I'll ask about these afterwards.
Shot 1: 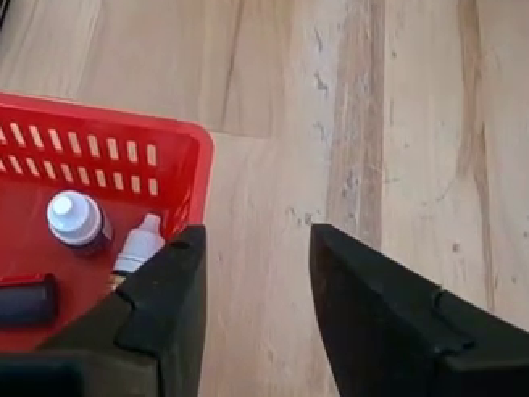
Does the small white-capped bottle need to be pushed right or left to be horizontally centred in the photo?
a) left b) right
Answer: b
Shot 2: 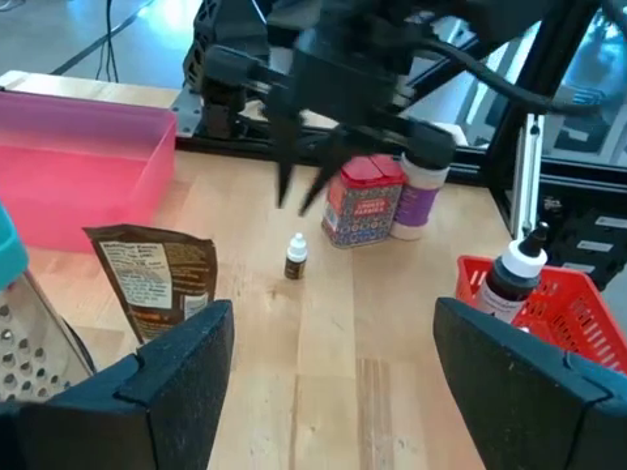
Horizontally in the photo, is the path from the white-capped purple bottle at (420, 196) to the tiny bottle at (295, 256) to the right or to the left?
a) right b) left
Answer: b
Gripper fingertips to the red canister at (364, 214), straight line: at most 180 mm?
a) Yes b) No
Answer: b
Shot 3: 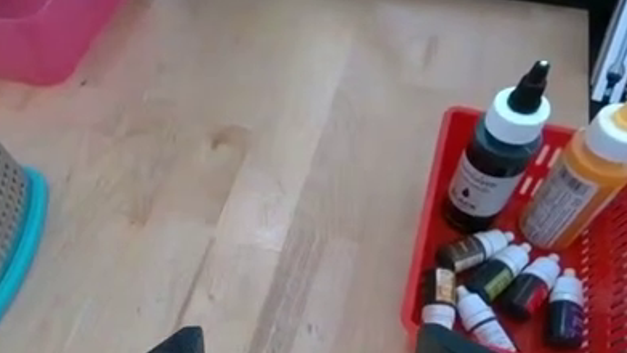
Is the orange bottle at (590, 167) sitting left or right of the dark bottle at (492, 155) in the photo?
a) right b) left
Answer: a
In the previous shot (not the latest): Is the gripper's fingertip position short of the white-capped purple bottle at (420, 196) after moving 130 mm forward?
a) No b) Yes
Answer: b
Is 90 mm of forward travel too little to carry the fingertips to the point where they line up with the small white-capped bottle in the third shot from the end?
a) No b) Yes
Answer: a
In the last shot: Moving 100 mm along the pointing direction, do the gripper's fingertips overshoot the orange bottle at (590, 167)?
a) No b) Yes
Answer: a
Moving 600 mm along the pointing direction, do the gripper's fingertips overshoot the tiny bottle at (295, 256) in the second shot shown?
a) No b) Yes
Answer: b
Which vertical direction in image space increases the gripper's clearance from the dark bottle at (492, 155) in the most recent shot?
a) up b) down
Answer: b
